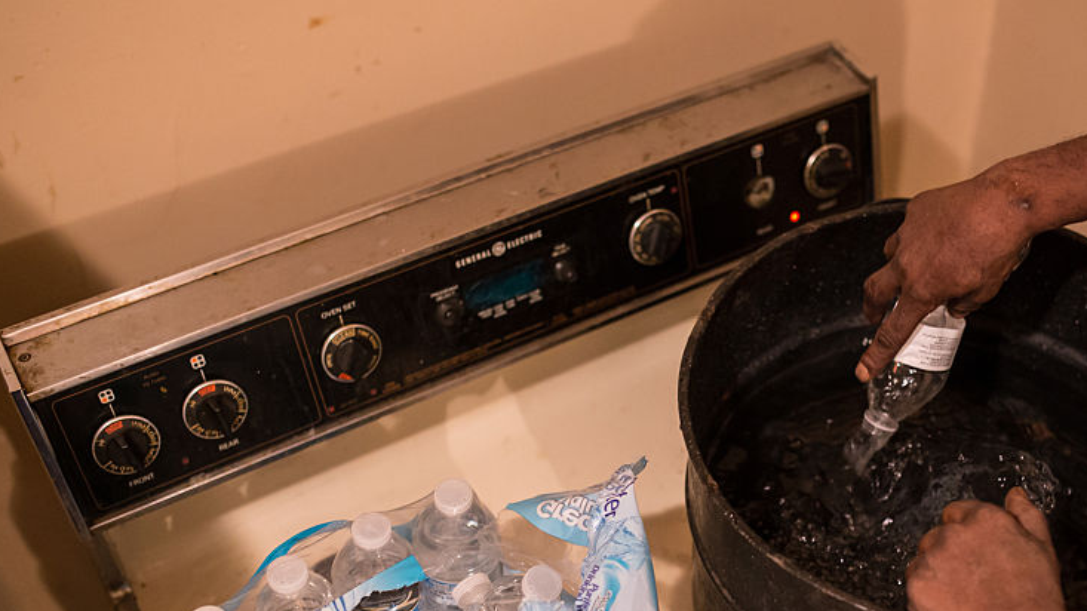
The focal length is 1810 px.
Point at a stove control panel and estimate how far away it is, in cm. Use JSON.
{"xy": [423, 292], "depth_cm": 135.2}
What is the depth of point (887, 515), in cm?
135.5
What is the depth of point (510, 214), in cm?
135.8
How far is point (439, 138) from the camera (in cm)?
147.1
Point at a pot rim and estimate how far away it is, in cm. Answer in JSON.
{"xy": [875, 608], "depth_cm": 111.3}
